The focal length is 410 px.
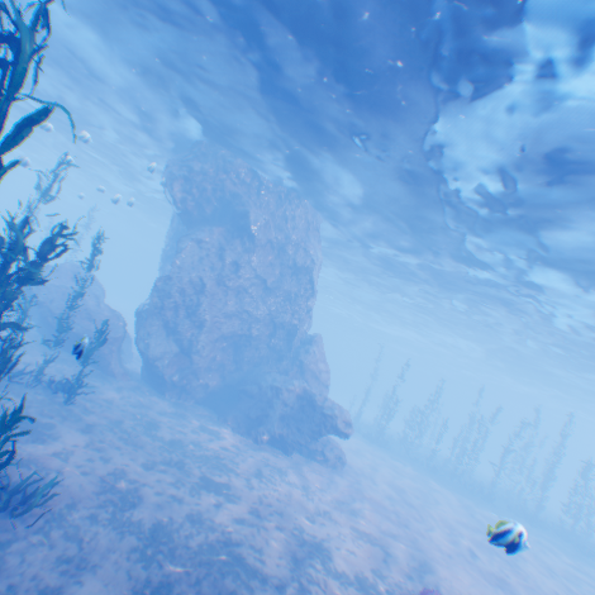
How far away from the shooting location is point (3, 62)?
19.2ft

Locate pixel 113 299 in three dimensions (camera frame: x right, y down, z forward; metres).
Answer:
(-27.88, 0.36, 60.66)

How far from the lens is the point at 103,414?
13570mm

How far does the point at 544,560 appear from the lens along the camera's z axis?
67.4 ft

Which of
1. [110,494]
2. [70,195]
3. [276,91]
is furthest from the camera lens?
[70,195]

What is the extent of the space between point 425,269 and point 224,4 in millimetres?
19275

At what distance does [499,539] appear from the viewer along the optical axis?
6.32 meters

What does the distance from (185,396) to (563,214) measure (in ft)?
58.3

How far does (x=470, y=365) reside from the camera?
60122mm

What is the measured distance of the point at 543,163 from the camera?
1238cm

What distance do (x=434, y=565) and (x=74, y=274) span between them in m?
21.5

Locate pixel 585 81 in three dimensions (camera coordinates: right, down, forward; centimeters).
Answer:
(644, -482, 926)

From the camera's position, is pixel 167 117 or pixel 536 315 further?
pixel 536 315

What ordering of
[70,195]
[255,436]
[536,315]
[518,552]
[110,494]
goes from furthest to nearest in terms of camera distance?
[70,195]
[536,315]
[518,552]
[255,436]
[110,494]

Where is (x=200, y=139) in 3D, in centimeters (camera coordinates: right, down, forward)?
(-524, -845, 2183)

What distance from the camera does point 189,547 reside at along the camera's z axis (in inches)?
340

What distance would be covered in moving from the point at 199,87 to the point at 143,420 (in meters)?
13.3

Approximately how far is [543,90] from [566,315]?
17958mm

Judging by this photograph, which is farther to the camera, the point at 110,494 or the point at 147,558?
the point at 110,494

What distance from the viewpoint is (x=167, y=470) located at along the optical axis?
11542mm

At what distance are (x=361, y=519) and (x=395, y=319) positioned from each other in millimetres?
37127

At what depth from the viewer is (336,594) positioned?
29.6 feet
